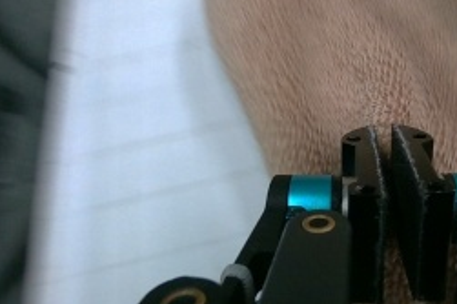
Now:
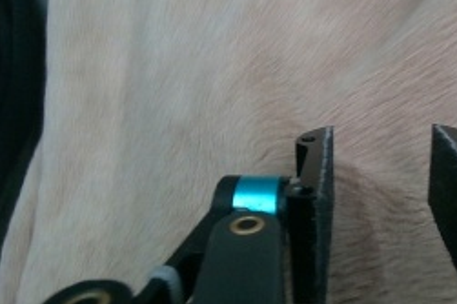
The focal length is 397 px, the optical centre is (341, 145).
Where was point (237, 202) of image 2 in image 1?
on the gripper
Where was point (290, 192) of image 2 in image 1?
on the gripper
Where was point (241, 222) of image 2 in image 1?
on the gripper
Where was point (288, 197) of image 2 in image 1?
on the gripper
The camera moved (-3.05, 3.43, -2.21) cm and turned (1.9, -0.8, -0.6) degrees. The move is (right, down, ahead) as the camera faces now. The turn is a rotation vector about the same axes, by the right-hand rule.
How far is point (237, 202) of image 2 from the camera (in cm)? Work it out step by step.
Match in image 1: it moves with the camera, so can't triangulate
Estimated depth ≈ 8.0 cm
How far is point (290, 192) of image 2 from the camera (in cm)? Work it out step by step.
Match in image 1: it moves with the camera, so can't triangulate
Estimated depth ≈ 7.9 cm
